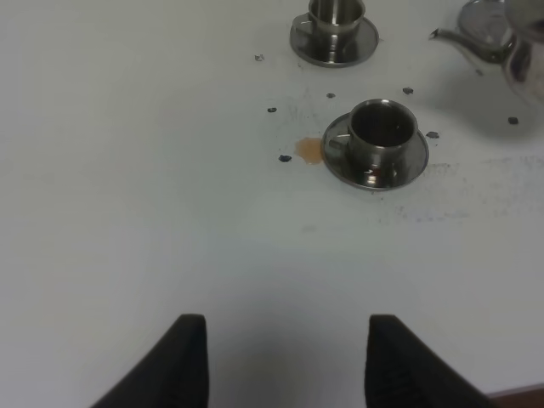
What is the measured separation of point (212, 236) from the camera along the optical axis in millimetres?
405

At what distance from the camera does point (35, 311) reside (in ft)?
1.20

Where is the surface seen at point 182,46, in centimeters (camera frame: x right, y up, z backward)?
(-9.8, 16.7, -53.8)

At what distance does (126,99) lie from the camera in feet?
1.61

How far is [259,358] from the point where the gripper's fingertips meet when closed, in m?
0.24

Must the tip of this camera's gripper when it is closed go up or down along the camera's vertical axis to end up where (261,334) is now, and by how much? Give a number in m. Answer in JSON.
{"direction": "down", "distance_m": 0.059}

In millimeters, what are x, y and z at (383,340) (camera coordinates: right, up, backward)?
(22, -27, -107)

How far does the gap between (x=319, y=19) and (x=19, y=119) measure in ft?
0.98

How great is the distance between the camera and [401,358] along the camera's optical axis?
0.319 ft

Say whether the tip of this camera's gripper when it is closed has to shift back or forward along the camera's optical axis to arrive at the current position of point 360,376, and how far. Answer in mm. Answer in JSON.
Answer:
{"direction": "forward", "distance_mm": 221}

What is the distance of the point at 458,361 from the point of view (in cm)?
35.3

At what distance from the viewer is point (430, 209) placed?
0.43 m

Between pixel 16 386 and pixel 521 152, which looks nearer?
pixel 16 386

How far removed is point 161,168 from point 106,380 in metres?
0.18

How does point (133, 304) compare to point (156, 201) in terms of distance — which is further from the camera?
point (156, 201)

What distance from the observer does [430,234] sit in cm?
41.3

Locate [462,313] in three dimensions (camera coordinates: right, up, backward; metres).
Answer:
(0.134, -0.076, -0.374)

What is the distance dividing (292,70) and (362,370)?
0.30m

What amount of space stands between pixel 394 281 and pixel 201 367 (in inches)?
11.62

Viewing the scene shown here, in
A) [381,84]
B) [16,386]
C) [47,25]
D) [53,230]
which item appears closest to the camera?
[16,386]

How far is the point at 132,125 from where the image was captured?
0.47 metres

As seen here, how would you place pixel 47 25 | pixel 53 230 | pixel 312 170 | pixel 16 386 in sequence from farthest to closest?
pixel 47 25
pixel 312 170
pixel 53 230
pixel 16 386

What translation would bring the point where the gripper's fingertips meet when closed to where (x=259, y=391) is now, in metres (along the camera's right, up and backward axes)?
(-0.015, -0.090, -0.214)

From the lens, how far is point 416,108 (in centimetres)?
49.6

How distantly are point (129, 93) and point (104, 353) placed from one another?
0.25 m

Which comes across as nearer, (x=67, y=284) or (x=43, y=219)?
(x=67, y=284)
